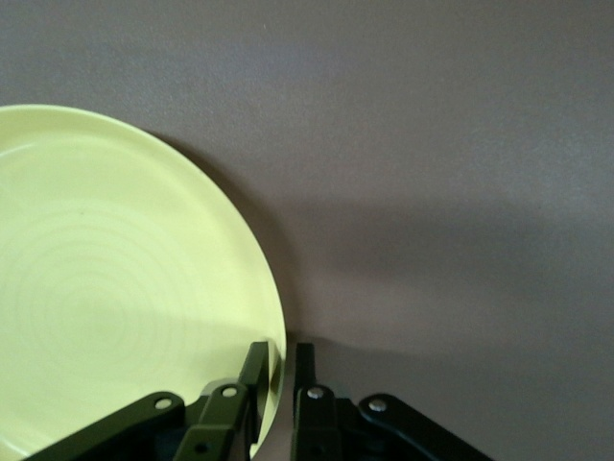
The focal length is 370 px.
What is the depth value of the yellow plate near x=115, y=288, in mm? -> about 163 millimeters
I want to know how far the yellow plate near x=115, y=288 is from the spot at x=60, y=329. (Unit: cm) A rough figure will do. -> about 3 centimeters
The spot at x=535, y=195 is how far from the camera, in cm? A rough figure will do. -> about 15 centimeters
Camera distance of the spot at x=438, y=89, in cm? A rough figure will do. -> about 14 centimeters
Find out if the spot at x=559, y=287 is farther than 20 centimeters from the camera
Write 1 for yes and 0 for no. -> 0
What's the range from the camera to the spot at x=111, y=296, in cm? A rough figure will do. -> about 16 centimeters
